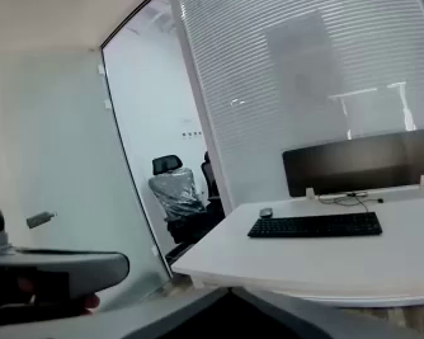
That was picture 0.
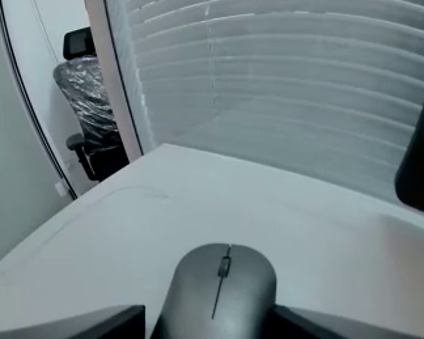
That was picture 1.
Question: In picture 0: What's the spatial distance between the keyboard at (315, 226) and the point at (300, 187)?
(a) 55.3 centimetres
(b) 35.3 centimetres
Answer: (b) 35.3 centimetres

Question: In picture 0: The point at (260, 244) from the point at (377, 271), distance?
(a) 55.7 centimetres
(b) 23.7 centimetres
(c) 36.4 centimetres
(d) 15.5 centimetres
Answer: (c) 36.4 centimetres

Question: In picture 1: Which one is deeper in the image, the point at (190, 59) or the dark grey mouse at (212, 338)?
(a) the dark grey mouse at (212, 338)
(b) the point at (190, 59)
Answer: (b) the point at (190, 59)

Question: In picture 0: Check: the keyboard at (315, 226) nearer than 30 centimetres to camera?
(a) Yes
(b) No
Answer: (b) No

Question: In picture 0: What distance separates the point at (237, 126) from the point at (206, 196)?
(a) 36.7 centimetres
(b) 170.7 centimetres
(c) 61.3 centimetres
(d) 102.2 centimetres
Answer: (b) 170.7 centimetres

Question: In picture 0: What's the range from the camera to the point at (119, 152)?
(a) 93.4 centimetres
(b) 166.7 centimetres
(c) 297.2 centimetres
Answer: (b) 166.7 centimetres

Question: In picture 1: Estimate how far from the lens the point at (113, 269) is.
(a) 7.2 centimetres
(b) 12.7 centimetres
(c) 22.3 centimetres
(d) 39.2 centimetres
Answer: (b) 12.7 centimetres

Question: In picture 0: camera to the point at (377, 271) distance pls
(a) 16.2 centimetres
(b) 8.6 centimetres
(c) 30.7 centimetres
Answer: (c) 30.7 centimetres

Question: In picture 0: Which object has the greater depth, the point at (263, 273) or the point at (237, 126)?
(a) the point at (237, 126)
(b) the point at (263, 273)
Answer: (a) the point at (237, 126)

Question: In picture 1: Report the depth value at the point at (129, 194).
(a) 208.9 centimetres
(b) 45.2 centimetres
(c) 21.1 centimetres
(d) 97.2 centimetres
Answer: (c) 21.1 centimetres

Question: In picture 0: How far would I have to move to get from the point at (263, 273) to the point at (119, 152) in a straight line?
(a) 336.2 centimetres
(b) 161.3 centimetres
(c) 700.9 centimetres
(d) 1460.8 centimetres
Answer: (b) 161.3 centimetres

